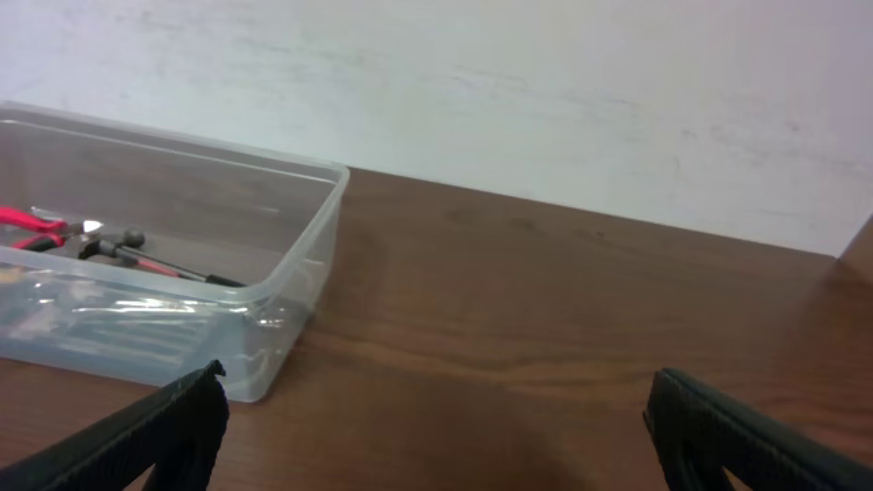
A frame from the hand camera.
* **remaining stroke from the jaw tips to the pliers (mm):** 252
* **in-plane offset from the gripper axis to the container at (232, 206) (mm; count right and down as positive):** [-185, 66]
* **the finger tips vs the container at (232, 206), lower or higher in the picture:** lower
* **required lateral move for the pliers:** left
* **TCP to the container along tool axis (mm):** 309
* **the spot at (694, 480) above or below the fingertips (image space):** below
